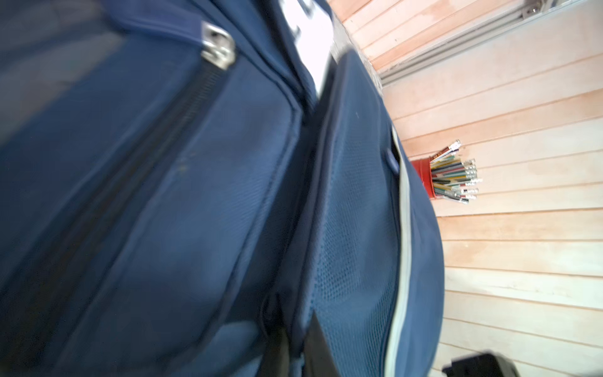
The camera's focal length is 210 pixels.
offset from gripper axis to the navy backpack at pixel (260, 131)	Left by 0.5 inches, up by 2.7 inches.
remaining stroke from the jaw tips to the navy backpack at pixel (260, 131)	1.2 inches.
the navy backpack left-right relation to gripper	Left.
